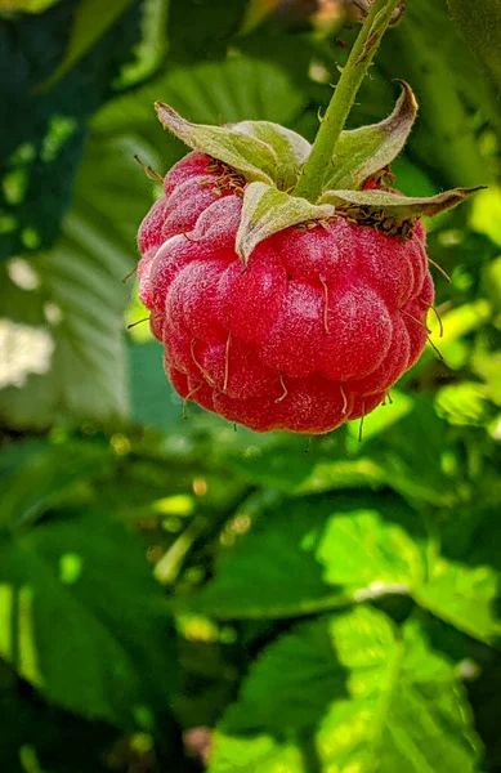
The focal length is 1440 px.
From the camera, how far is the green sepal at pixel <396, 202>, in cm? Close to 9.0 centimetres.
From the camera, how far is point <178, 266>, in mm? Maybe 94 millimetres.
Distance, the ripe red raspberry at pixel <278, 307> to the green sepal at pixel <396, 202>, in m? I get 0.010 metres.
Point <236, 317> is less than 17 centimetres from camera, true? yes
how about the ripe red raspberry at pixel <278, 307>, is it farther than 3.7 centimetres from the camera yes
